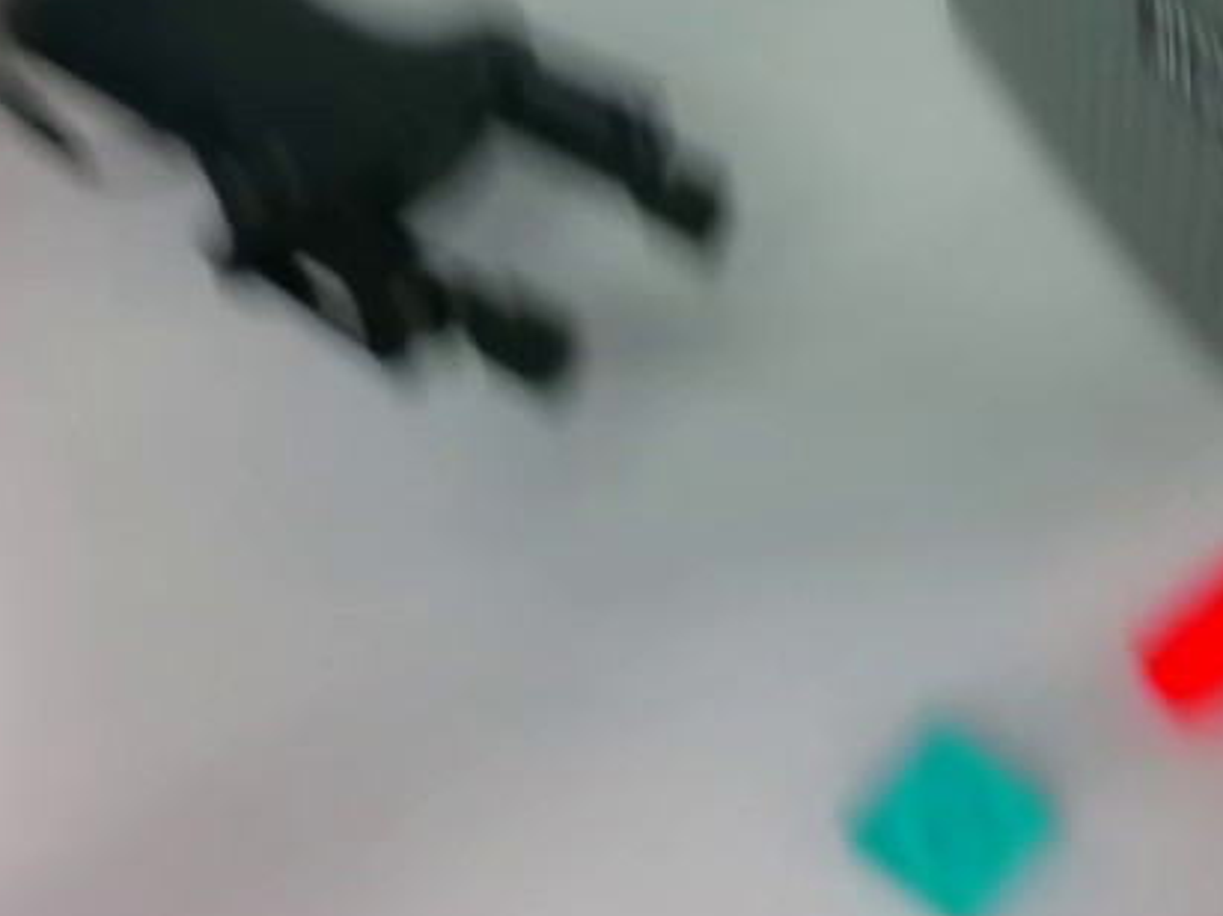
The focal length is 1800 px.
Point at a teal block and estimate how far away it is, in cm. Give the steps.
Position in the image: (956, 822)
Endpoints: (887, 770), (1021, 874)
Apparent size = sqrt((1021 - 887)^2 + (874 - 770)^2) = 170 px
Real size: about 3.1 cm
Depth = focal length * real size / apparent size = 1800 * 3.1 / 170 = 32.8 cm
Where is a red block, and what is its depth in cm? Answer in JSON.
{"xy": [1221, 634], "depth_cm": 36.4}
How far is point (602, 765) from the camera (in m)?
0.369
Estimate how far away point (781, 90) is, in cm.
47.6
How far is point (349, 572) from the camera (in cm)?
40.5
